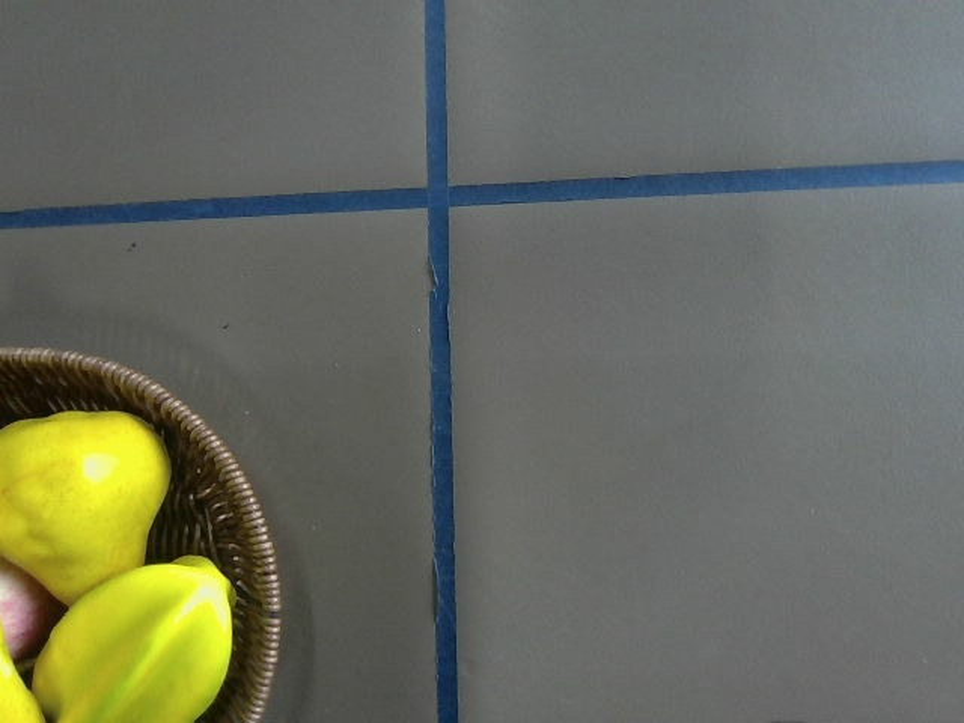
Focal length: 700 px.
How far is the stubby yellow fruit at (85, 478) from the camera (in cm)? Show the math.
Physical span ≈ 7.6 cm
Edge pixels: (85, 411), (85, 591)
Span in pixels = 591 − 411 = 180 px
Distance = focal length × physical span ÷ span in pixels = 700 × 7.6 ÷ 180 = 29.6 cm
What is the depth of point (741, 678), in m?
0.32
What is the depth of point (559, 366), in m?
0.33
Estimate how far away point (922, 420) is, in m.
0.32
